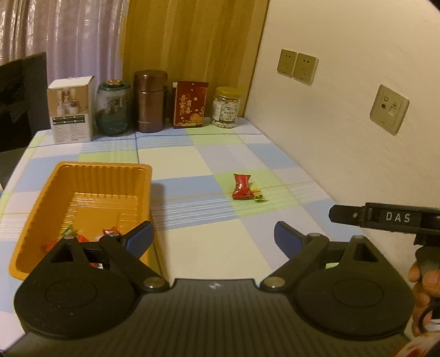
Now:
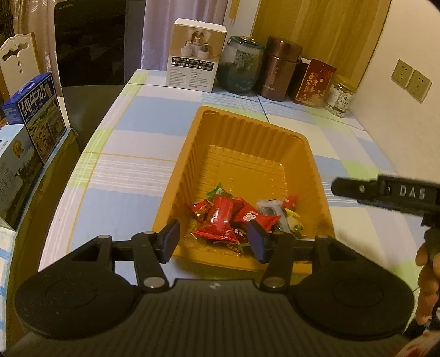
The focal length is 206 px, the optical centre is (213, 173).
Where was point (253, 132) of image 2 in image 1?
[103, 174]
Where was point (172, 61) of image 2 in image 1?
[53, 121]
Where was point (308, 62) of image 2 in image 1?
[176, 85]
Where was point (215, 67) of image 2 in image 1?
[87, 118]
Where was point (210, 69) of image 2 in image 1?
[83, 121]
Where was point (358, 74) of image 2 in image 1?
[245, 79]
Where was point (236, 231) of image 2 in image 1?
hidden
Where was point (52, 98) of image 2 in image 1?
out of view
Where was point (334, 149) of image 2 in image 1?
[208, 165]
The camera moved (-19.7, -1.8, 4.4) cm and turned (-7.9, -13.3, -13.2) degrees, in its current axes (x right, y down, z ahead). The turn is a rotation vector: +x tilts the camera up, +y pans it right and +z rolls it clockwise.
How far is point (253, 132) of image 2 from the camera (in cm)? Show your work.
In image 1: (103, 174)
Lens distortion: too large to triangulate
Depth ≈ 36.4 cm
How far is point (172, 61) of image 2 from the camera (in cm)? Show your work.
In image 1: (53, 121)
Lens distortion: too large to triangulate
Depth ≈ 46.8 cm
